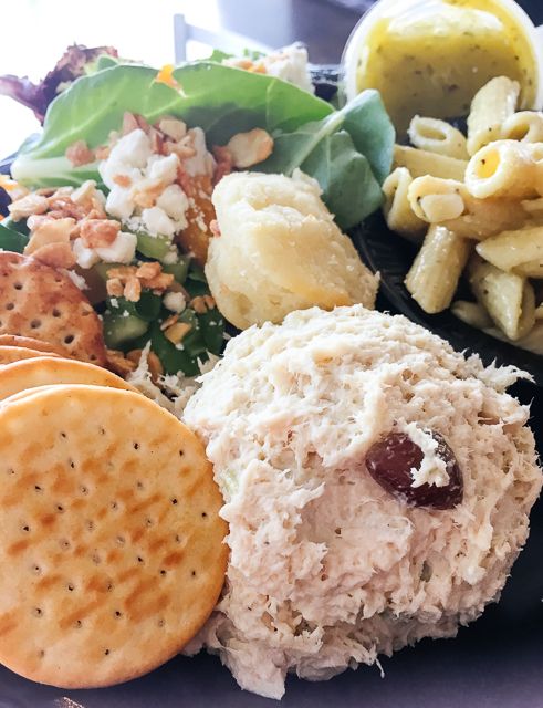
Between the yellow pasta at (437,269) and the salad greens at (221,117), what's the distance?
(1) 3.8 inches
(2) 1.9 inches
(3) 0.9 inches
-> 1
